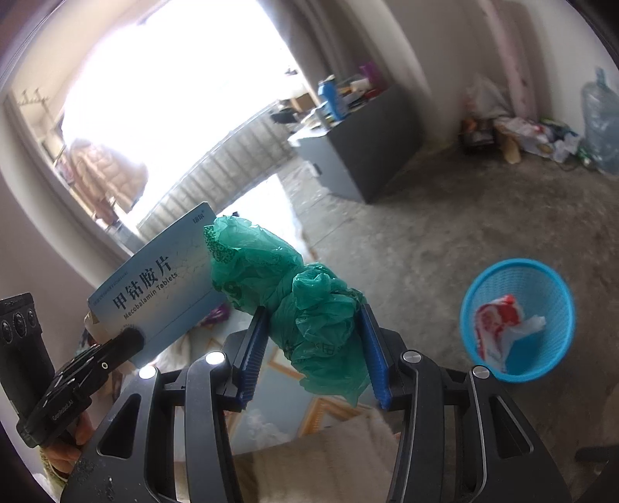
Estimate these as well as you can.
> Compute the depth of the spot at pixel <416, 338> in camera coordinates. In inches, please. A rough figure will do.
Its depth is about 24 inches.
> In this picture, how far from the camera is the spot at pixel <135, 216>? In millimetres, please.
Somewhere near 2035 millimetres.
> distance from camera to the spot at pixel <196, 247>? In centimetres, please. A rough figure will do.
Around 15 centimetres.
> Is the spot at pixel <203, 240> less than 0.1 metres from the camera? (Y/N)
N
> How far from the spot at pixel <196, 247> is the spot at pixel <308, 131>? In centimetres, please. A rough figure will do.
Looks like 106 centimetres.
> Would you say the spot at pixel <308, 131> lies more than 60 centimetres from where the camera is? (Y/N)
Y
